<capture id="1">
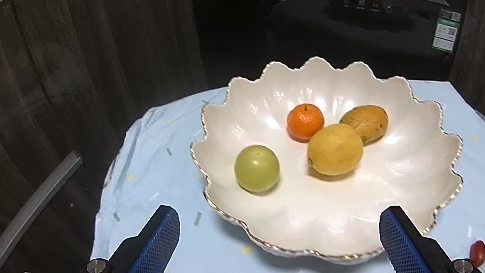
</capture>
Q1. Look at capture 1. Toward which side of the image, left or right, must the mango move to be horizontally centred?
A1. Left

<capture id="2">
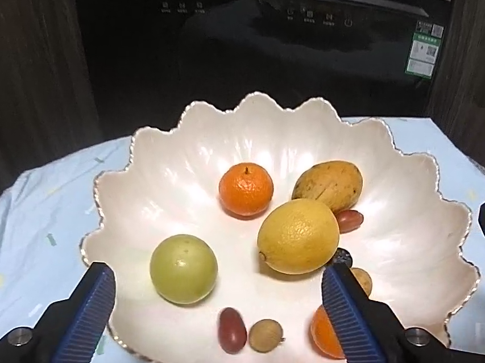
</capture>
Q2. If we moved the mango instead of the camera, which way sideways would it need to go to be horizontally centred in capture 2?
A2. Left

